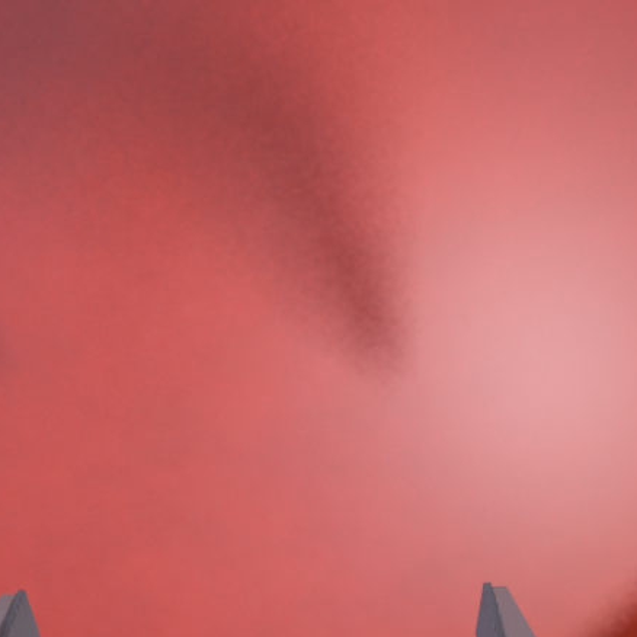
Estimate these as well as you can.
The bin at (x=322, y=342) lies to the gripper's right.
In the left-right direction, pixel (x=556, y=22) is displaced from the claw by 2 inches right.
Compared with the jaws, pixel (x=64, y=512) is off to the left.
